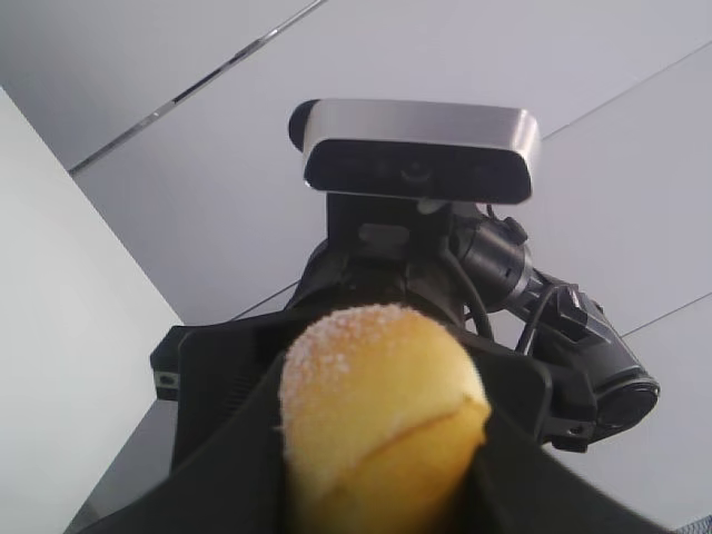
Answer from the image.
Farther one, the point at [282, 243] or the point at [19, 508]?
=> the point at [282, 243]
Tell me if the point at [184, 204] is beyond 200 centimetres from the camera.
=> no
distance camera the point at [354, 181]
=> 19.7 centimetres
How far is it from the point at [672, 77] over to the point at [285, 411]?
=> 102.4 centimetres
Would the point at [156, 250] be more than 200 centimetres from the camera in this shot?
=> no
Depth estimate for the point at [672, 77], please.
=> 90.9 centimetres
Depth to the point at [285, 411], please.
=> 8.9 centimetres
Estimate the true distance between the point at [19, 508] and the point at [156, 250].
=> 62.2 centimetres
